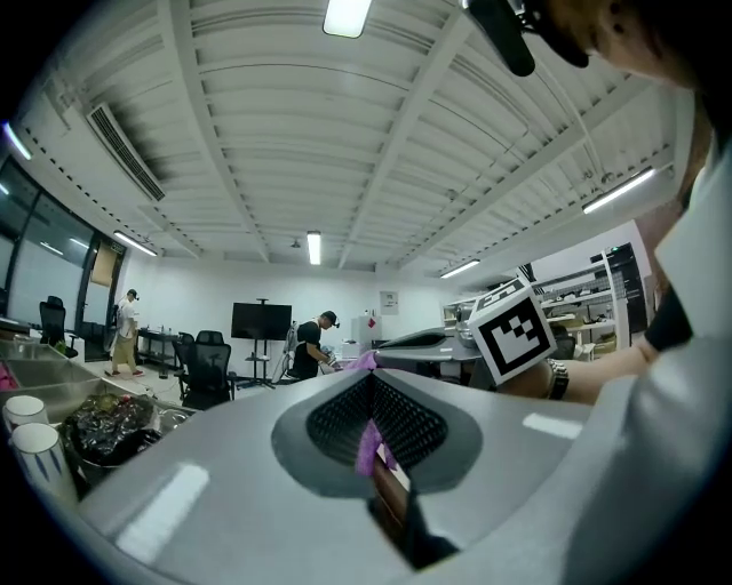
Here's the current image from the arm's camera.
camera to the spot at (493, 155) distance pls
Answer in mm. Looks like 1749 mm.
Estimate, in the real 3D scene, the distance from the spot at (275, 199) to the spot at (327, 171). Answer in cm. About 97.1 cm.
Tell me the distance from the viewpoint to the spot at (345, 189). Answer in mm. It's 2361 mm away.
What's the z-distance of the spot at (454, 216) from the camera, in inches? About 116.6 in from the camera.
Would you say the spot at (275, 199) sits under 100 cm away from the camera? Nope.
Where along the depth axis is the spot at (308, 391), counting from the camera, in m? Depth: 0.073 m.
